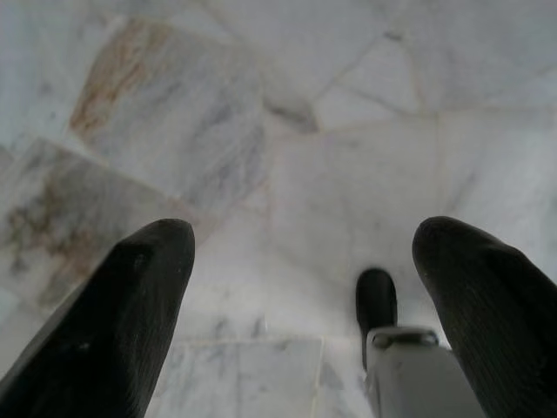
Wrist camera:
- Pick the nearer of point (283,207) and point (491,250).
- Closer: point (491,250)
- i need the depth for point (86,93)
- Roughly 755 mm from the viewpoint.
- What's the camera depth reading for point (23,313)?
- 724 mm.
- Work out how far point (206,160) is from the camera's viewpoint.
- Point (206,160) sits about 698 mm away.
- What distance separates point (510,286) from the camera?
- Maybe 65 mm.
- Let me know the depth of point (188,108).
- Roughly 708 mm.
